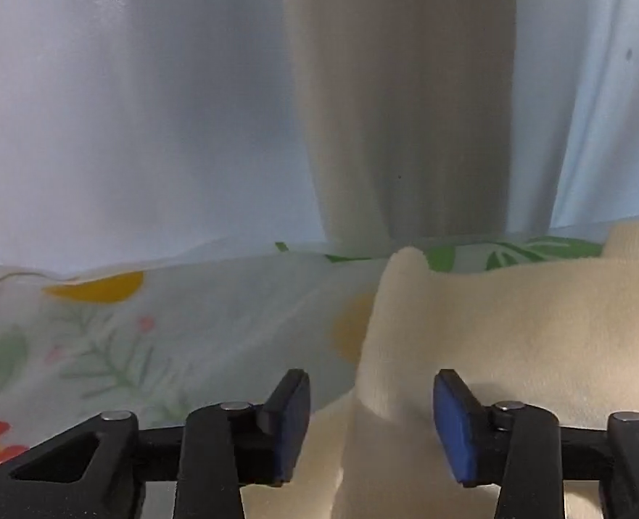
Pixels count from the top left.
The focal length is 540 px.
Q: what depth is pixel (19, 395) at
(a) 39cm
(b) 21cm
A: b
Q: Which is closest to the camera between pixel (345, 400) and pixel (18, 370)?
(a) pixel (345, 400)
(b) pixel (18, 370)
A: a
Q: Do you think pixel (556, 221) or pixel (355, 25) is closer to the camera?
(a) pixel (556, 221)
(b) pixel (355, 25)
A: b
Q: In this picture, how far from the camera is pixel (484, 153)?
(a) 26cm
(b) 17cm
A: a
